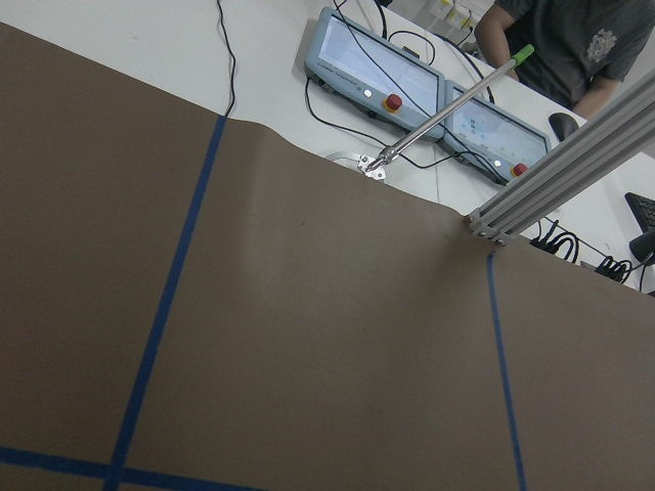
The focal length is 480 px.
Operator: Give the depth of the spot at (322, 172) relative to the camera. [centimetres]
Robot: Approximately 46.5cm.
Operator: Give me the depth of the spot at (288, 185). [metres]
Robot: It's 0.443m away.
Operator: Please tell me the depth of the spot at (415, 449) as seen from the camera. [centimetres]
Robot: Somewhere near 39.5cm.
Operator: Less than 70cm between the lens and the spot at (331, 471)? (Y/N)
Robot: Y
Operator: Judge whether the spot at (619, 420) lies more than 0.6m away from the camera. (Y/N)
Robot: N
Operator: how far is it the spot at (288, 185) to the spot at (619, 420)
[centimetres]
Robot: Estimated: 41.2cm.
